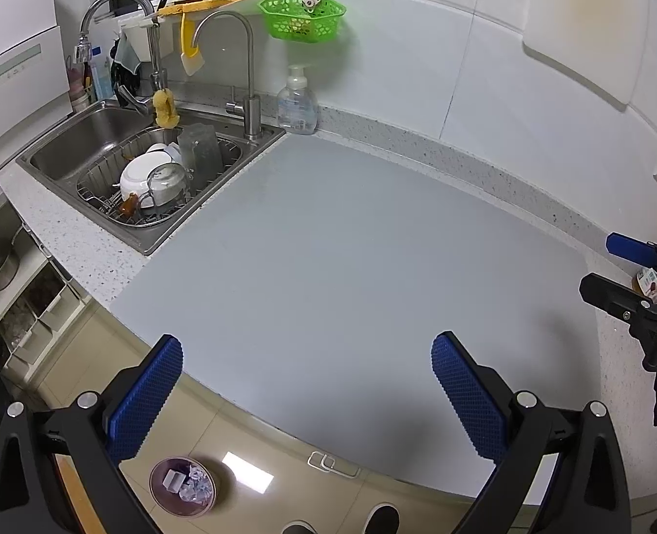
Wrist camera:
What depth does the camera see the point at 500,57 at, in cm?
35.6 cm
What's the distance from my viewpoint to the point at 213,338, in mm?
303 mm
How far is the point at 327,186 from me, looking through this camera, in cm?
48.6 cm
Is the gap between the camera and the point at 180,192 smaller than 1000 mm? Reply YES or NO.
YES
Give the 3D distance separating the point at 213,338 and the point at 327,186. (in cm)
30.6 cm
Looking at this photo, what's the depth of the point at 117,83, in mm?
596 mm
